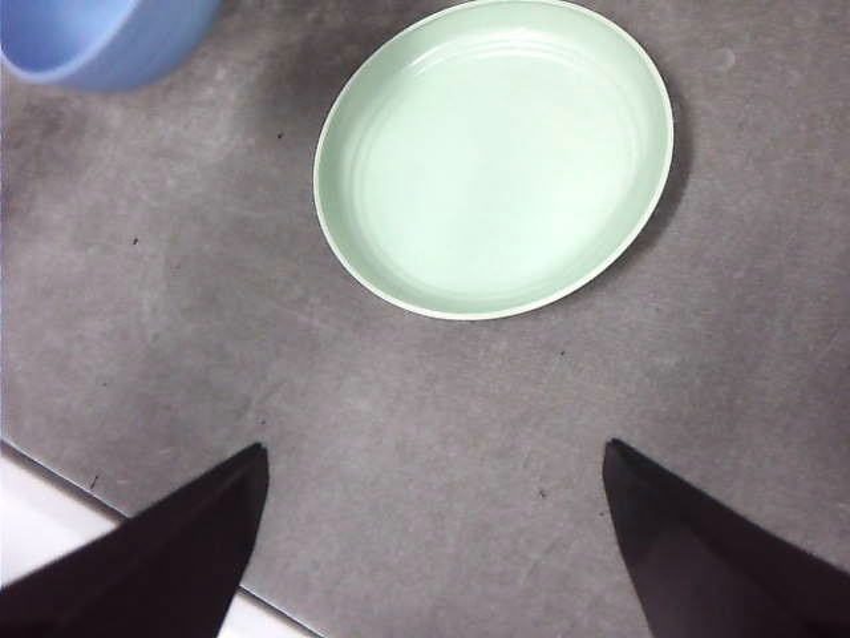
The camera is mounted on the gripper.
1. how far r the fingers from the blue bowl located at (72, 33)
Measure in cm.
33.6
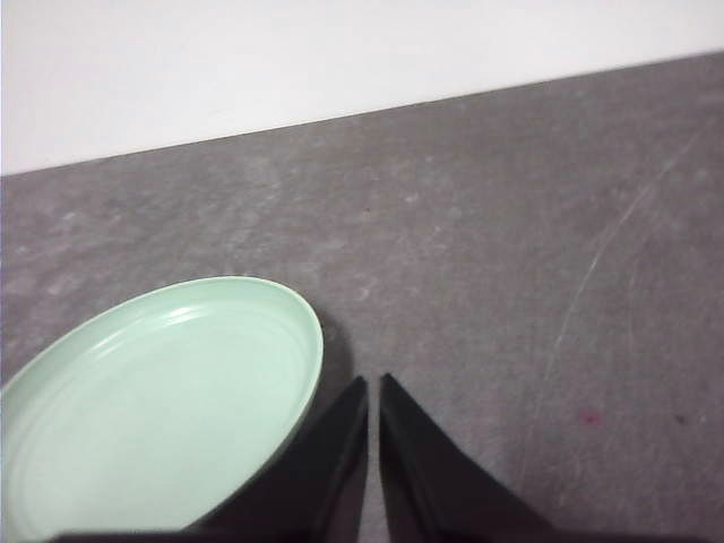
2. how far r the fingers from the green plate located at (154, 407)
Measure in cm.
23.3
